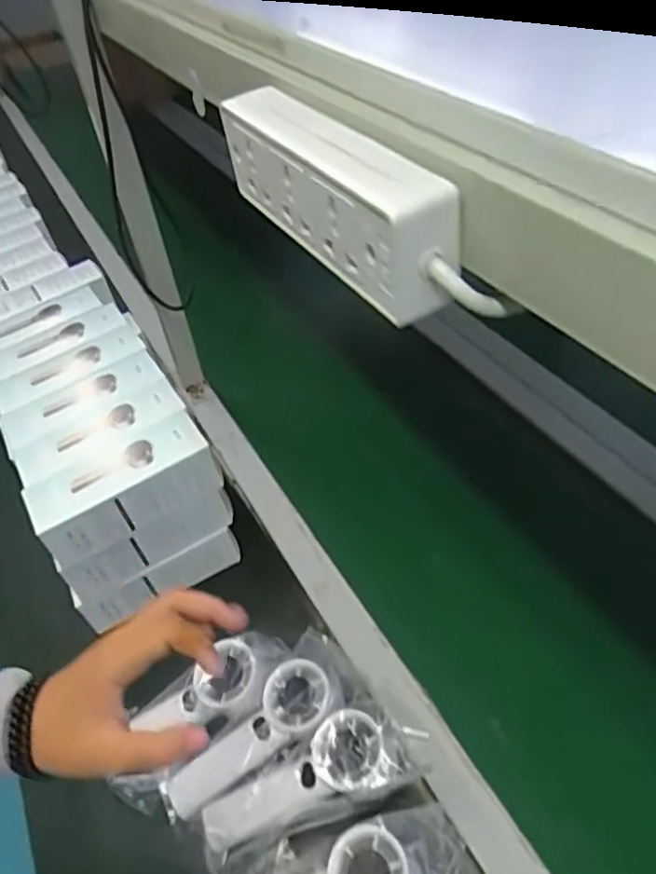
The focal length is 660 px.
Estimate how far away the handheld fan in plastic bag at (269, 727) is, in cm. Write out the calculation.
Endpoints: (333, 651), (175, 819)
Physical size ≈ 19.0 cm
Size in the image = √((333 - 175)² + (819 - 651)²) = 231 px
Depth = focal length · physical size / size in the image = 660 · 19.0 / 231 = 54.3 cm
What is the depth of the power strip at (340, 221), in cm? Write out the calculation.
Endpoints: (219, 108), (447, 296)
Physical size ≈ 13.6 cm
Size in the image = √((447 - 219)² + (296 - 108)²) = 296 px
Depth = focal length · physical size / size in the image = 660 · 13.6 / 296 = 30.3 cm
